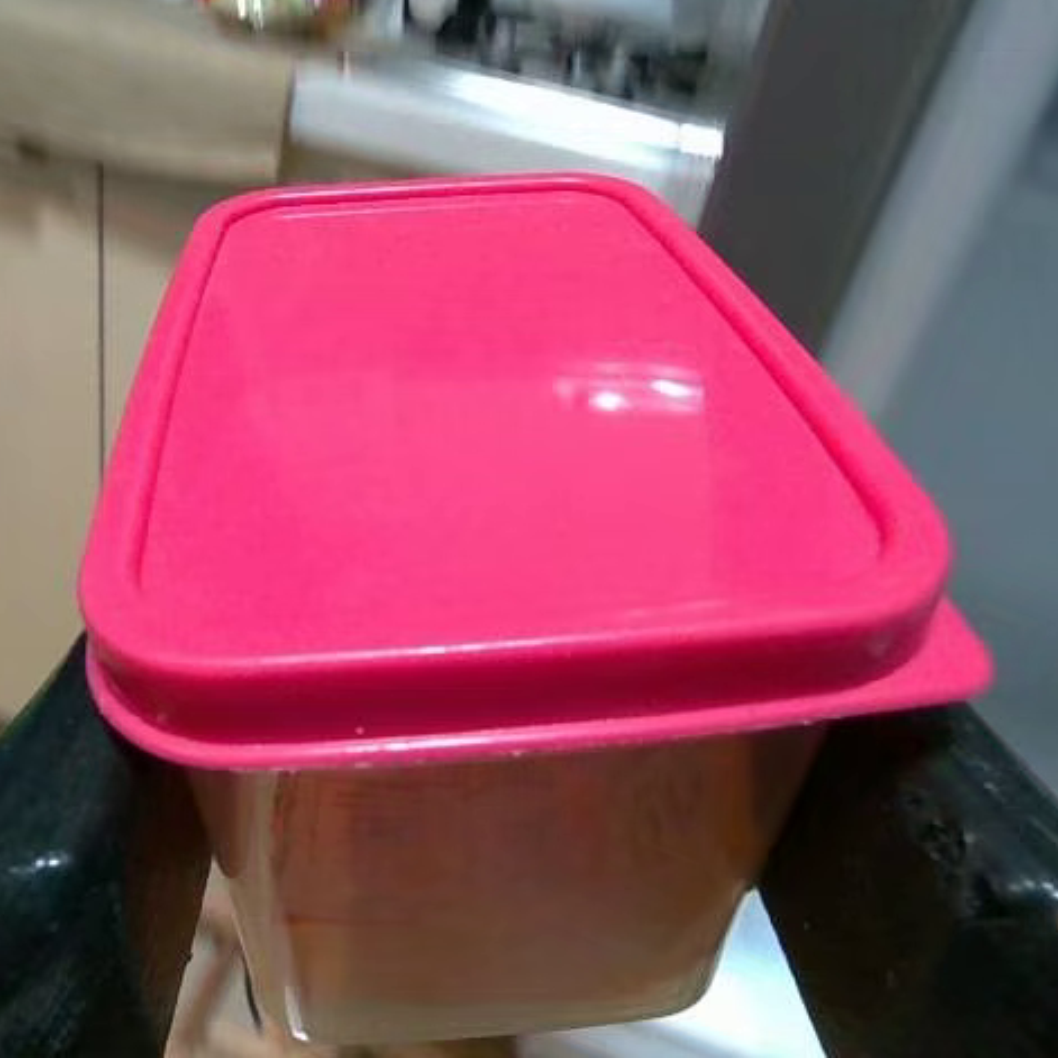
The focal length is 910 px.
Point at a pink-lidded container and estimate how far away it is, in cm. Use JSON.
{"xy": [502, 551], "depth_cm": 6.6}
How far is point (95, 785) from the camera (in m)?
0.061
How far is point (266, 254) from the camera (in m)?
0.105
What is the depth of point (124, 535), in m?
0.066
